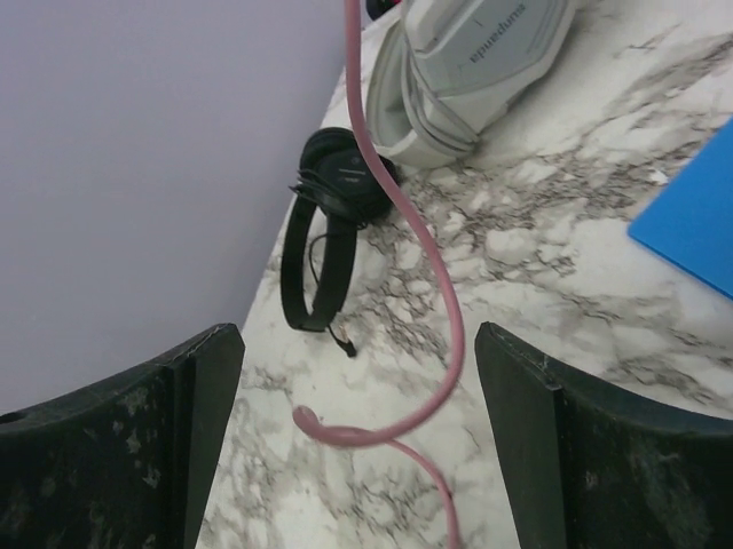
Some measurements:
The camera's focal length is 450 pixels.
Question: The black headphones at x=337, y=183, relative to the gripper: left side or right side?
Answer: I'd say left.

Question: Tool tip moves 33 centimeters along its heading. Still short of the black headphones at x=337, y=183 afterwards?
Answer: no

